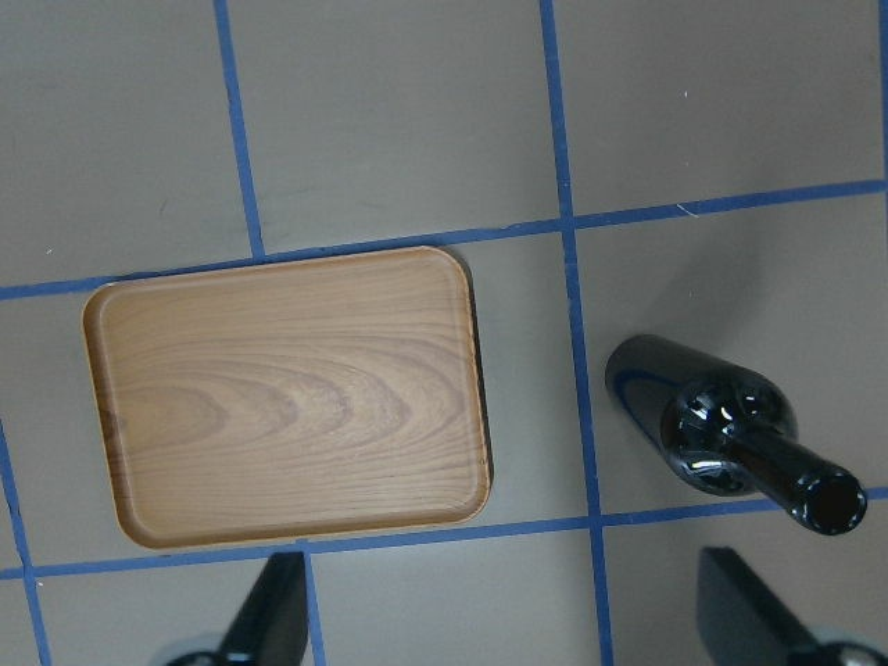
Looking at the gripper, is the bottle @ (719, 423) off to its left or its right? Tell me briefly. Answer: Right.
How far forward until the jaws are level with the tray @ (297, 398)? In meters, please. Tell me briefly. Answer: 0.359 m in the pointing direction.
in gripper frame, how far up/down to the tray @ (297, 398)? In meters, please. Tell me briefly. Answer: You'd move 0.035 m down.
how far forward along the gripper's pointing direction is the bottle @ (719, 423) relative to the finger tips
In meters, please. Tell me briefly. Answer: About 0.169 m, forward only.
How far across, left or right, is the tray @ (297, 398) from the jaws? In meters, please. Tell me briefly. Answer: Close to 0.137 m left.
